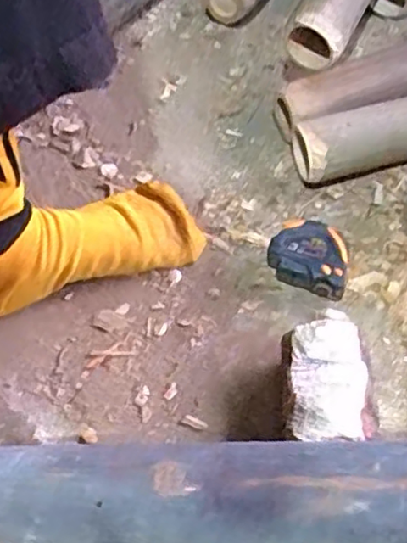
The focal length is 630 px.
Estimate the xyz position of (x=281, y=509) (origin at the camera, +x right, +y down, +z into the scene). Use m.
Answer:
(0.044, 0.134, 0.343)

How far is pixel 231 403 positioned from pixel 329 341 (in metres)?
0.097

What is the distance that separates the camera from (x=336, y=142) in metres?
0.562

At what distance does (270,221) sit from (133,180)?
0.142 meters

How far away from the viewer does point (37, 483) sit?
37.9 cm

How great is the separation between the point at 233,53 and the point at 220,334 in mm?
347

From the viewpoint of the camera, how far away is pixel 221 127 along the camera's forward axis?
663 millimetres

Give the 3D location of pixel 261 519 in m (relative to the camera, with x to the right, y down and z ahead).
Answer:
(0.033, 0.140, 0.345)

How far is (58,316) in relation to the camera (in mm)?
557

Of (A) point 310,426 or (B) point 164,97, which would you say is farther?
(B) point 164,97

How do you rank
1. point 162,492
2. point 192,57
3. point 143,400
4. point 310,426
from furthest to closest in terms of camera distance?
point 192,57 → point 143,400 → point 310,426 → point 162,492

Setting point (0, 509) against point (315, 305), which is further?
point (315, 305)

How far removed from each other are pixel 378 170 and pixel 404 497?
349mm

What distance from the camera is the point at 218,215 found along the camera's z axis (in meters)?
0.596

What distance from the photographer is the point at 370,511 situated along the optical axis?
1.090 ft

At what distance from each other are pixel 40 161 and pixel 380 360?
385 millimetres

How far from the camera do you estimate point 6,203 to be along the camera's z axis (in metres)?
0.475

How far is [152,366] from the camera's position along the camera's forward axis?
1.718ft

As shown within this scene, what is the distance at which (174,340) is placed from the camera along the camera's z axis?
1.756ft

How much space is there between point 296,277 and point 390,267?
0.281 feet

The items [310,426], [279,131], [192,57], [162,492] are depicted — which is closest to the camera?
[162,492]

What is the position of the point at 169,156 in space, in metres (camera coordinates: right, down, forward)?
(-0.032, -0.113, 0.640)

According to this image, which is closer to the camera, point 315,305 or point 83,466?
point 83,466
